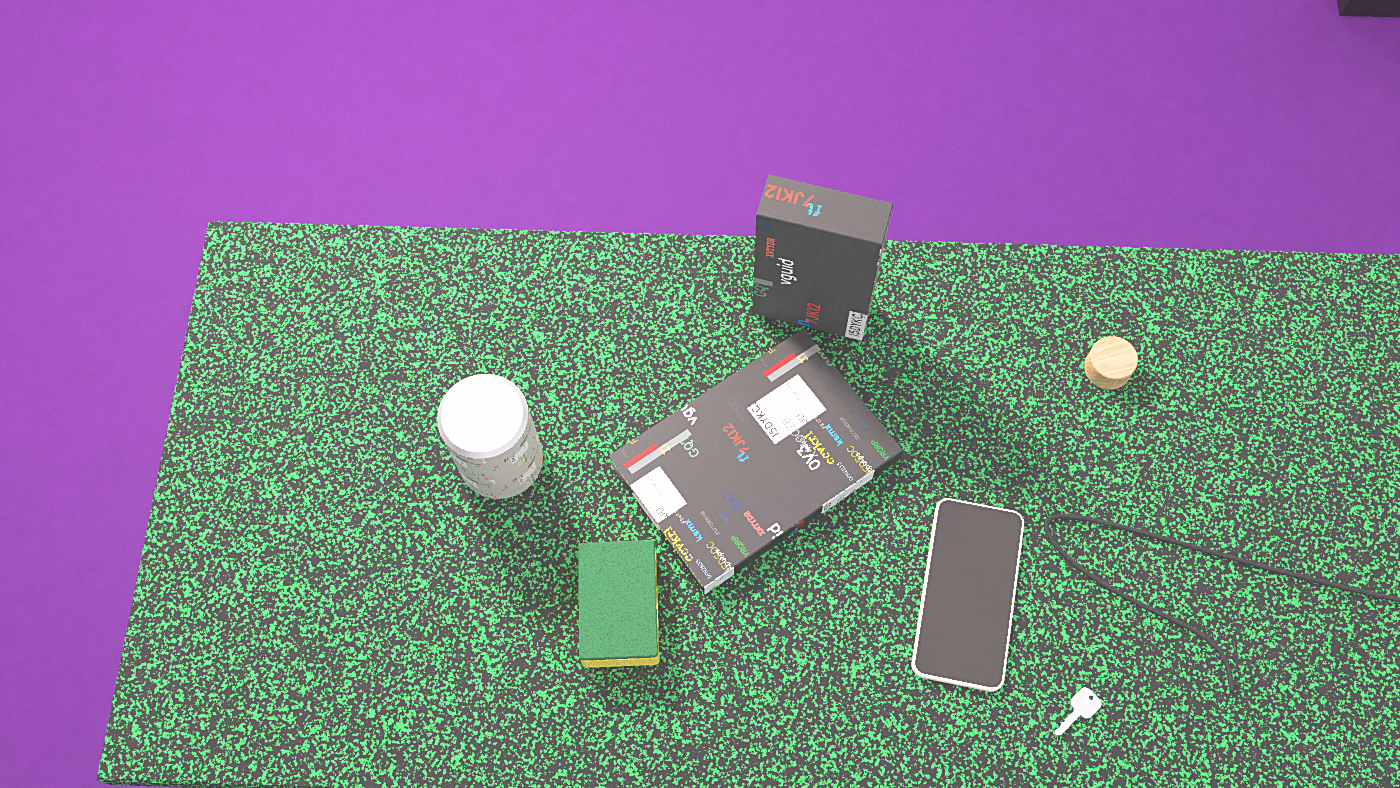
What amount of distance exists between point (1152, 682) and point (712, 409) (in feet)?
1.41

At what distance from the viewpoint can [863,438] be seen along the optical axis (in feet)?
4.00

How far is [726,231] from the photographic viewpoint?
83.88 inches

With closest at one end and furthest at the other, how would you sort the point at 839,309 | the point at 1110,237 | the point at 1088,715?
the point at 1088,715
the point at 839,309
the point at 1110,237

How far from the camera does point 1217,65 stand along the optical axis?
87.91 inches

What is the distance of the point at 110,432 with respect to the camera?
2019 millimetres

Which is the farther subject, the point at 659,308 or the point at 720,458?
the point at 659,308

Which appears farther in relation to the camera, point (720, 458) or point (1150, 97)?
point (1150, 97)

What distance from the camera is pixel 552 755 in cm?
114.1

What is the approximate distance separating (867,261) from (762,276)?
111 millimetres

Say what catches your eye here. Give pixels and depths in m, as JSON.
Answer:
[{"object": "key", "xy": [1080, 708], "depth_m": 1.146}, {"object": "cylinder", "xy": [1111, 362], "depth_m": 1.240}]

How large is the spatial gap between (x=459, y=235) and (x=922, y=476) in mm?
486

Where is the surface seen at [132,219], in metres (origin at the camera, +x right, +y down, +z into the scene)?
(-0.868, -0.267, 2.155)

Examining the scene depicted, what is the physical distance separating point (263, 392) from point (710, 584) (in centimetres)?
44.3

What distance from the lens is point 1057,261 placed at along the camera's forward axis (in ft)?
4.29

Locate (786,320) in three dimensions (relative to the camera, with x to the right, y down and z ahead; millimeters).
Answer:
(79, -67, 1284)

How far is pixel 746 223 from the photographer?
2.13 m

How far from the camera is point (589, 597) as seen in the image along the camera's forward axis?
1.16 metres
